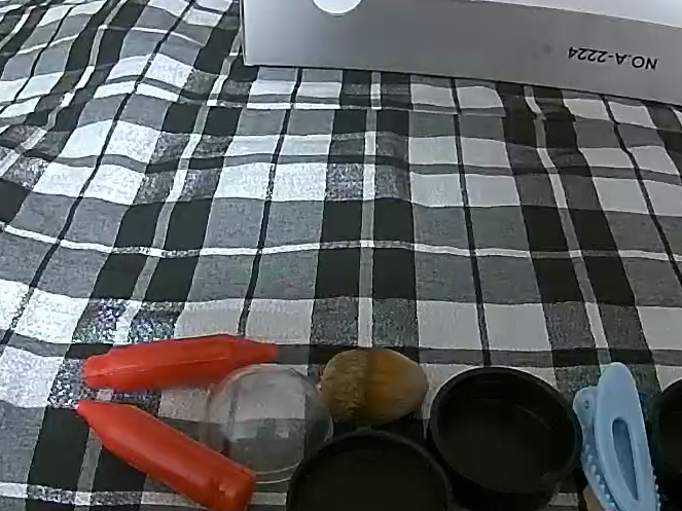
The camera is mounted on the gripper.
If I push the blue hair clip from its right side, will it move toward the centre or away from the centre of the photo? Toward the centre.
If a tool sweeps the acorn leftward in the camera image, does the acorn get closer to the blue hair clip? No.
